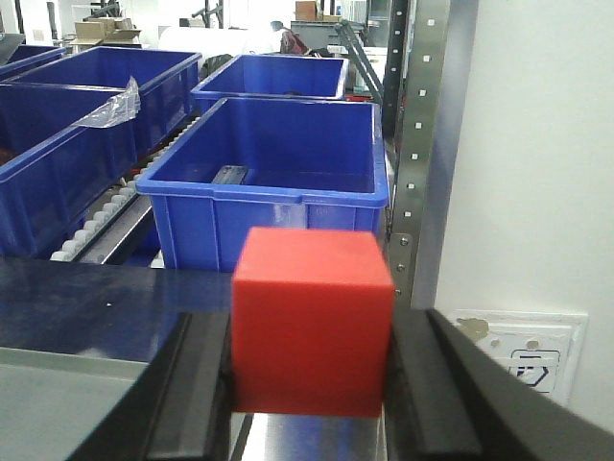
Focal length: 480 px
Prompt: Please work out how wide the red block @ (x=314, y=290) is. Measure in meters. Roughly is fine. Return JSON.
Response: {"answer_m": 0.03}

